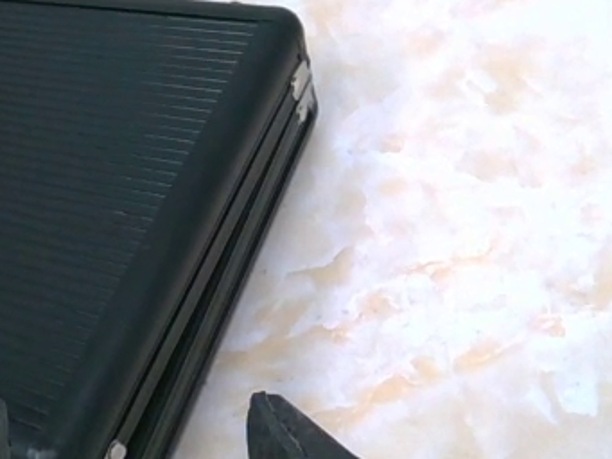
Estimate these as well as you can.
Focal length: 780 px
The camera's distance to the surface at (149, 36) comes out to 31.4cm.
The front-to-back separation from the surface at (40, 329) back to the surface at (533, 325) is 5.8cm.
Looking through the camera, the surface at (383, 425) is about 28.7cm away.
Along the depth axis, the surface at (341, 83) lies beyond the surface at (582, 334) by 7.7cm.
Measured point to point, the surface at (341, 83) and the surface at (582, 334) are 15.3cm apart.
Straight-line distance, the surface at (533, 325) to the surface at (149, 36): 18.4cm.
